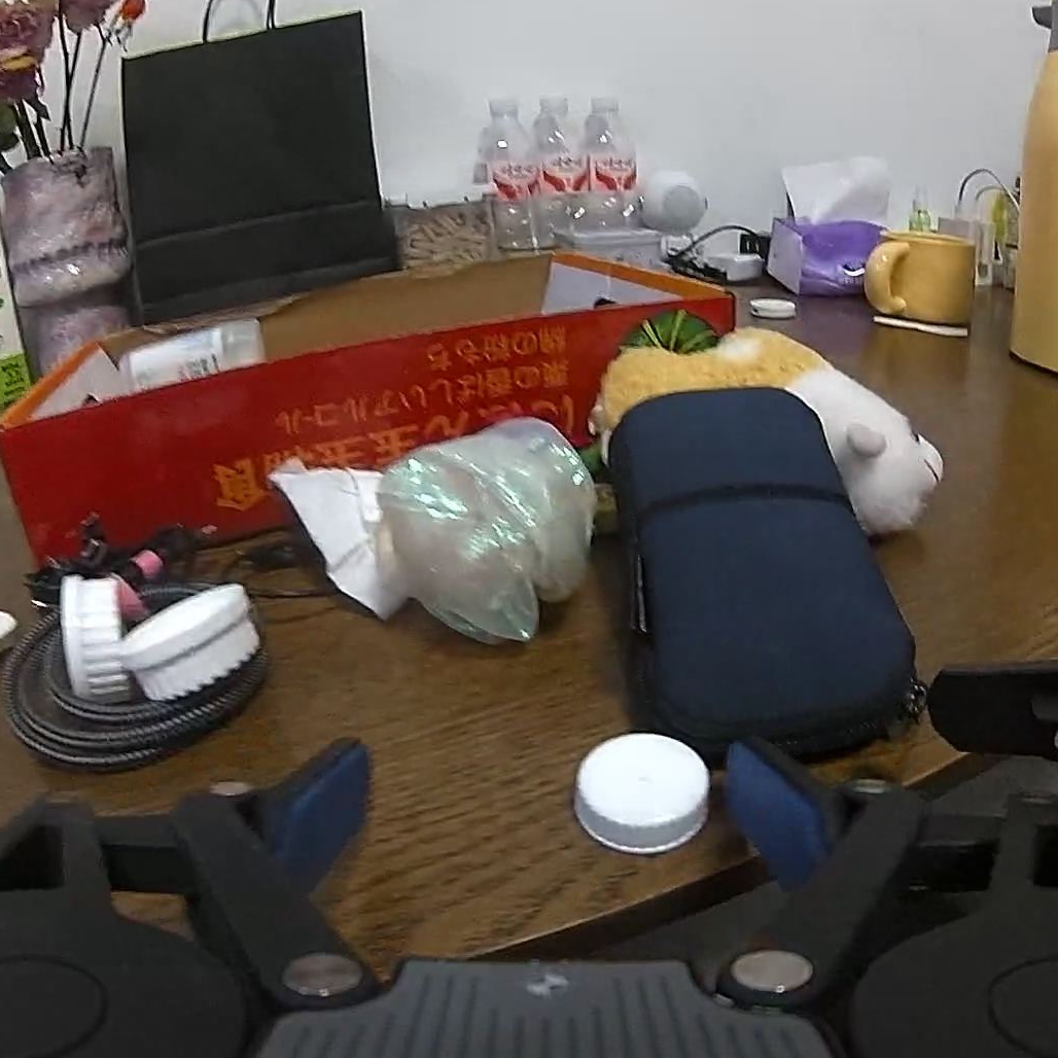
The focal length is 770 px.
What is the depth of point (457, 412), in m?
0.317
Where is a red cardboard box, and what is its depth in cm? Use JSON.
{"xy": [387, 365], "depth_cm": 29.6}
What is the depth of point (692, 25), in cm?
79.5
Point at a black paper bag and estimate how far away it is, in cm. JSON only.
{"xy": [255, 199], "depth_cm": 65.8}
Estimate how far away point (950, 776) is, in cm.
17.0
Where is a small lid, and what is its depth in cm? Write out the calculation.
Position in the image: (644, 788)
Endpoints: (575, 793), (707, 793)
Span in the image = 707 − 575 = 132 px
Actual span ≈ 2.9 cm
Depth = focal length × actual span ÷ span in the image = 770 × 2.9 ÷ 132 = 16.9 cm
